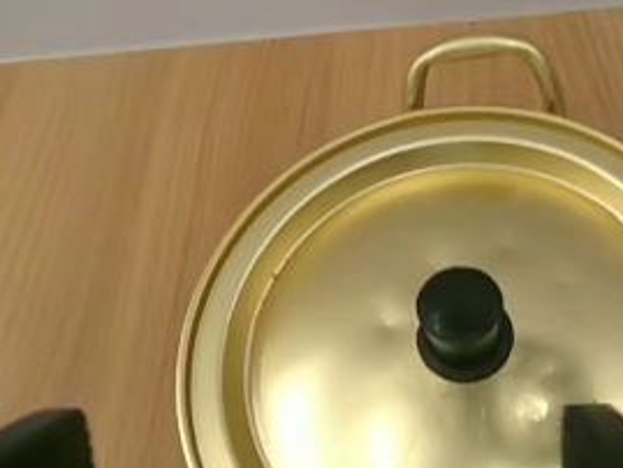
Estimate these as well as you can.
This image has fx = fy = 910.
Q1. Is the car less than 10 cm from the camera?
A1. car not visible

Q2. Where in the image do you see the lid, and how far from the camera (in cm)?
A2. (431, 427), 24.8 cm

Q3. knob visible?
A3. yes

